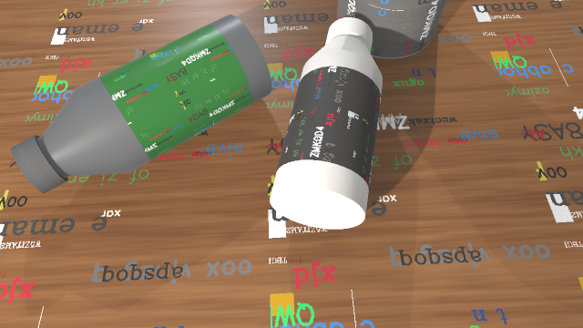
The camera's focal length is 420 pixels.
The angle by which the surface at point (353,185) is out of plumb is 48°.
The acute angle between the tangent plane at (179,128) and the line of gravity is 8°.
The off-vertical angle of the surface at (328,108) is 84°.
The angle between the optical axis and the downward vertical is 30°.
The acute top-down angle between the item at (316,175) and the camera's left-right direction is 78°.
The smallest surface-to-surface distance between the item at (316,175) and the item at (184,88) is 0.017 meters.
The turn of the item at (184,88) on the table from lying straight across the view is 35°.
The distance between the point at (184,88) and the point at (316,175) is 0.091 meters.
